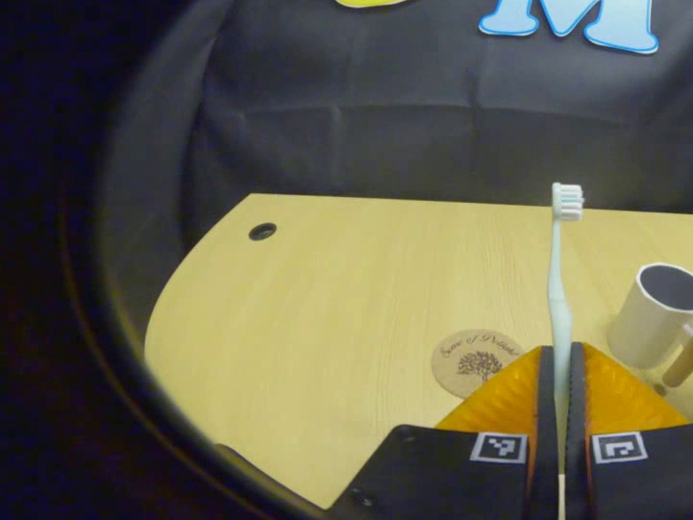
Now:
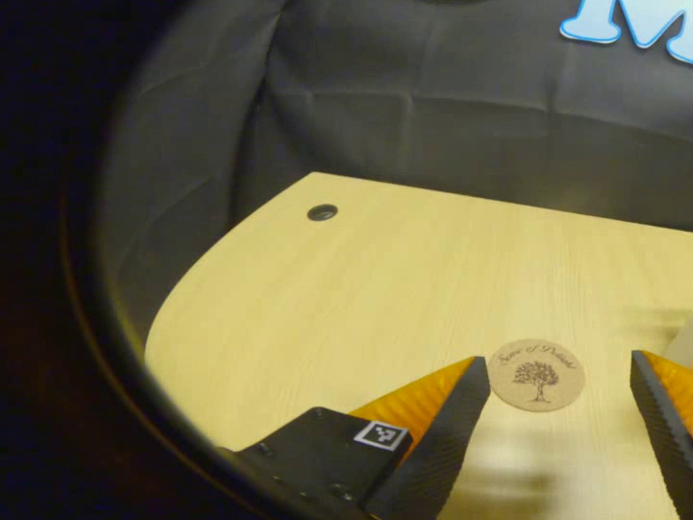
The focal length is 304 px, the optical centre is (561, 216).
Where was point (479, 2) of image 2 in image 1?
[401, 7]
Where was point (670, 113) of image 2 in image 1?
[592, 98]
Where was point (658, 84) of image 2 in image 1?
[578, 70]
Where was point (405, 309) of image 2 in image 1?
[348, 314]
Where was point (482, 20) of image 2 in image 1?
[403, 25]
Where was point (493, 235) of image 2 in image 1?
[426, 233]
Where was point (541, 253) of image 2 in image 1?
[474, 246]
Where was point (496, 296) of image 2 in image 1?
[433, 292]
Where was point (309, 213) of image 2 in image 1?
[251, 234]
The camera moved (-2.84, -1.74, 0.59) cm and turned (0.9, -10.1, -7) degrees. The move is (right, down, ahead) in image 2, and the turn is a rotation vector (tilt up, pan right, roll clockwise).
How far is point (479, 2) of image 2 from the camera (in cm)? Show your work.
Match in image 1: (401, 7)
Lens distortion: too large to triangulate
Depth by eye ≈ 55.0 cm
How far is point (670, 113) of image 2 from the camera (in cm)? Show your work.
Match in image 1: (592, 98)
Lens distortion: too large to triangulate
Depth by eye ≈ 66.0 cm
